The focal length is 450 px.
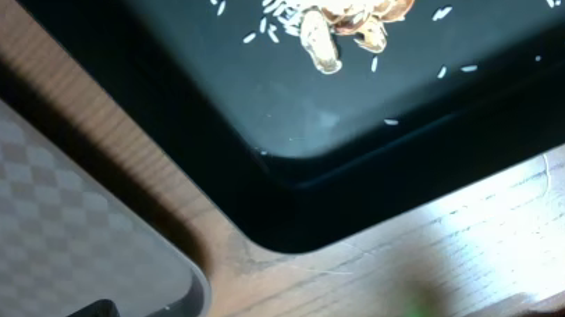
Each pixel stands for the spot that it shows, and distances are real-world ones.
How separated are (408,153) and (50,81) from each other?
0.169 metres

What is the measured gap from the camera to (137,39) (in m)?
0.195

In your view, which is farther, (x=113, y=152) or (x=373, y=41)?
(x=113, y=152)

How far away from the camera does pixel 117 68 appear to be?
0.592 feet

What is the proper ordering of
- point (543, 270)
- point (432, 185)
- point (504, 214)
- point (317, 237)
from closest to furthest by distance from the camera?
point (432, 185) → point (317, 237) → point (504, 214) → point (543, 270)

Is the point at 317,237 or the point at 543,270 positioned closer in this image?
the point at 317,237

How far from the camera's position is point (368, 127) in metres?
0.215

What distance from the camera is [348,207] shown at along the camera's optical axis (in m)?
0.210

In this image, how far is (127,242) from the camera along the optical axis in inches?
10.91

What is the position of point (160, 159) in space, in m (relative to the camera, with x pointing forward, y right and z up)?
(0.242, -0.062, -0.001)

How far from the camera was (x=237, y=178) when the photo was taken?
0.215 meters

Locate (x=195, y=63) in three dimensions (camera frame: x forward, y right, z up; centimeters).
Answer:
(20.6, -3.7, 4.2)

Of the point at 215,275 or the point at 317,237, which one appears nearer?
the point at 317,237

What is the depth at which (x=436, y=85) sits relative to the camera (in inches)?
7.83

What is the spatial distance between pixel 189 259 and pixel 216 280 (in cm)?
2.9

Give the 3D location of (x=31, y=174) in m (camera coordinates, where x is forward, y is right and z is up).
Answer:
(0.252, -0.130, -0.009)

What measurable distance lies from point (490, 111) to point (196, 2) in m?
0.135

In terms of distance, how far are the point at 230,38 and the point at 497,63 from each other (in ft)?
0.382

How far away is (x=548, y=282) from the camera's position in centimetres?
26.7

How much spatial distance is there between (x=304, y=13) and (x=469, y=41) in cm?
7.1

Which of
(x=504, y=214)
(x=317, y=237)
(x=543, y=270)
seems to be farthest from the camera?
(x=543, y=270)

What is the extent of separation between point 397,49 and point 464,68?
32 mm

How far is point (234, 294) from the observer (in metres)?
0.298
